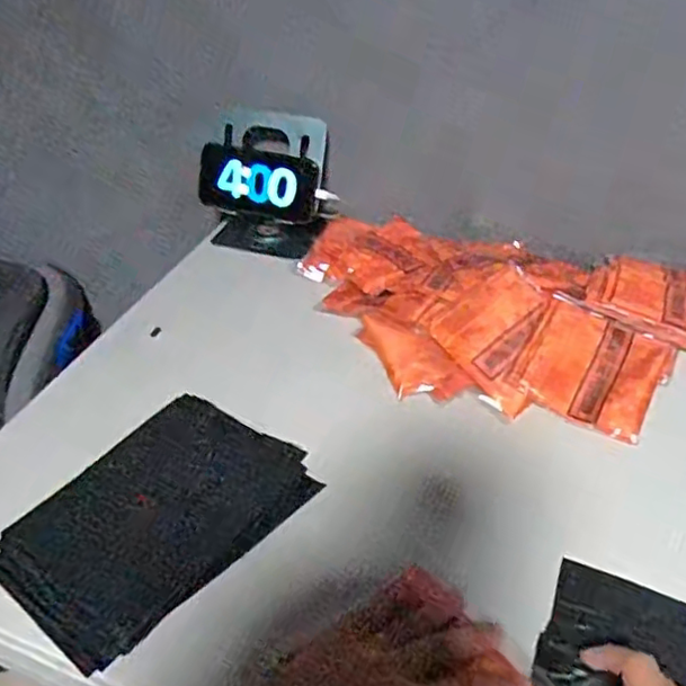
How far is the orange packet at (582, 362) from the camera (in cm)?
65.1
